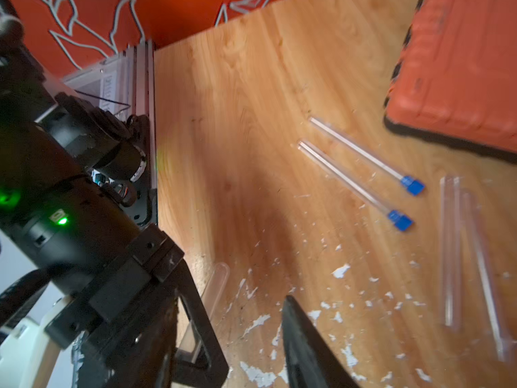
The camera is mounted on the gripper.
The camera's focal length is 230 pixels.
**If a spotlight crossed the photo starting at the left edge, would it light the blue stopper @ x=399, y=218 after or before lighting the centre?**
after

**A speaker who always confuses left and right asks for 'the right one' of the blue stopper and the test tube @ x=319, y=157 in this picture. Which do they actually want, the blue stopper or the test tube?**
the test tube

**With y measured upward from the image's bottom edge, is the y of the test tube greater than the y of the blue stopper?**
yes

